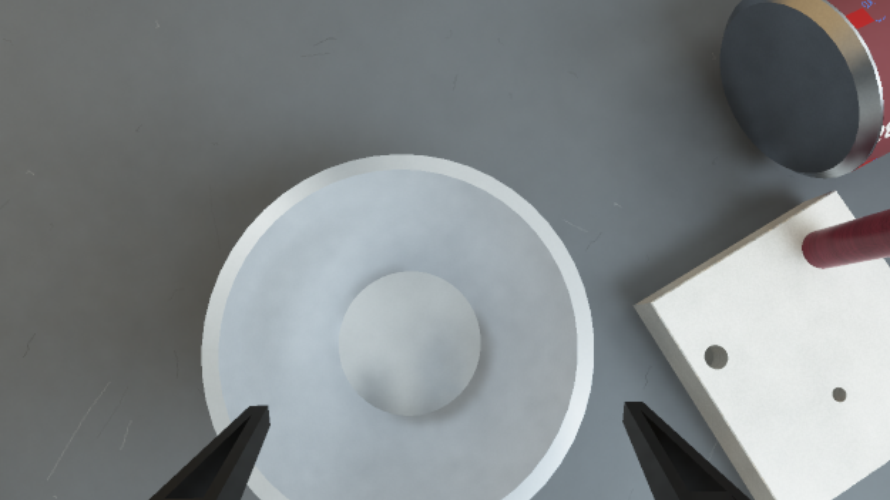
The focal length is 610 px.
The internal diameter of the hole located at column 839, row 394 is 0.5 centimeters.
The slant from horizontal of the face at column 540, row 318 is 68°.
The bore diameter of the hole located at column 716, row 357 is 0.9 centimeters.
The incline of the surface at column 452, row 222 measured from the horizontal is 66°.
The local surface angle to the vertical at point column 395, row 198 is 21°.
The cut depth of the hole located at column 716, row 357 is 1.2 centimeters.
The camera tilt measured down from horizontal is 82°.
